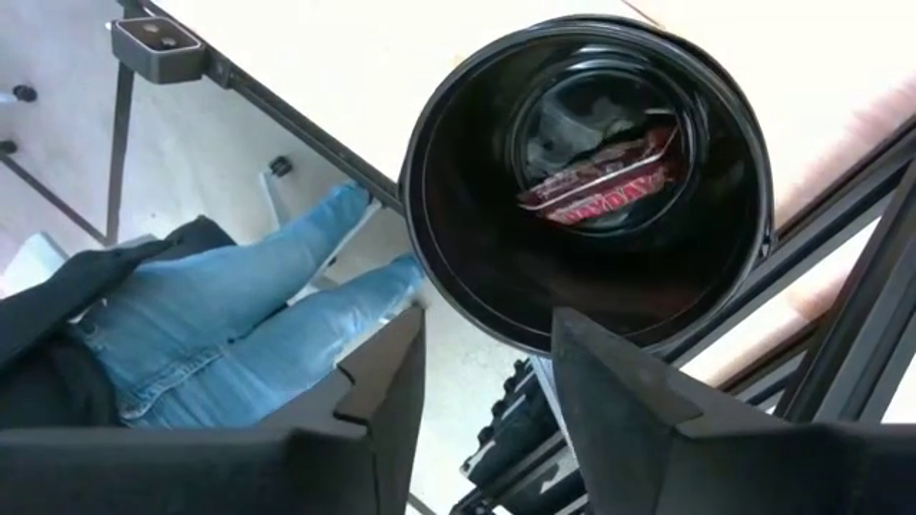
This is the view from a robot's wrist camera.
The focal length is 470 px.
- Width of the red candy packet greater than 7.4 centimetres?
- No
- Please, the length of the red candy packet?
- 8.6 centimetres
